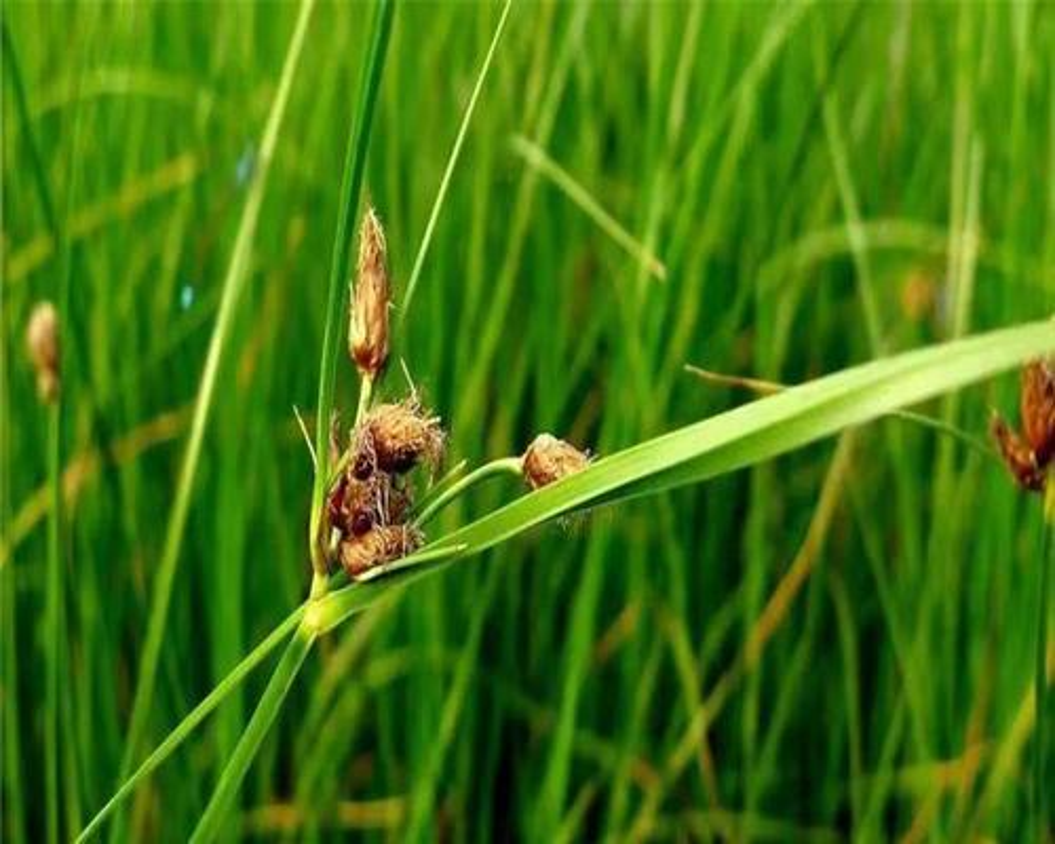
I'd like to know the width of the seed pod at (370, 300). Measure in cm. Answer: about 0.4 cm
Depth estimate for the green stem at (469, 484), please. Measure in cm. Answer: about 30.9 cm
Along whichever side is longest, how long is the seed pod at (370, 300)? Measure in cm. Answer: about 1.7 cm
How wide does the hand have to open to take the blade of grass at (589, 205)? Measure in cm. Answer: about 0.3 cm
